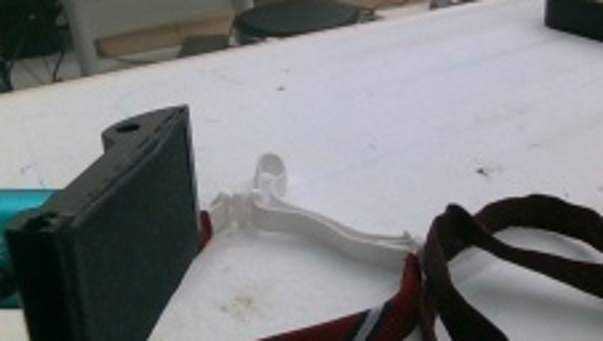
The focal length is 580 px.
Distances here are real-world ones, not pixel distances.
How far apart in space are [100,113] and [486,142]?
224mm

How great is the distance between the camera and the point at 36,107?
0.367m

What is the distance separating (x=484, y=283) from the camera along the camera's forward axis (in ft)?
0.649

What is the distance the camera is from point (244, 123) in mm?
329

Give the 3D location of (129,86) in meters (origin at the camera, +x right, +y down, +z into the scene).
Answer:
(-0.112, -0.056, 0.392)

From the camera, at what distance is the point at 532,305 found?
0.186 meters

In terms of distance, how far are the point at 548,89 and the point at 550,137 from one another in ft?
0.231

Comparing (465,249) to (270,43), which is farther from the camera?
(270,43)

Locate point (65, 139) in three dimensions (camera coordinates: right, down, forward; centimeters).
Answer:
(-12.5, -1.8, 32.7)

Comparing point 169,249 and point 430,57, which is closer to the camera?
point 169,249

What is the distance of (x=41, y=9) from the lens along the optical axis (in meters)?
2.443

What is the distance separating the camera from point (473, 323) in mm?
157

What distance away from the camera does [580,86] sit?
13.52 inches

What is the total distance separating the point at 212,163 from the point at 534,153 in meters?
0.158

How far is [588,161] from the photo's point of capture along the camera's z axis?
263mm

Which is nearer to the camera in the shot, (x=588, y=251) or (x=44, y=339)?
(x=44, y=339)

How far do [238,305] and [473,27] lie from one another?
13.99 inches
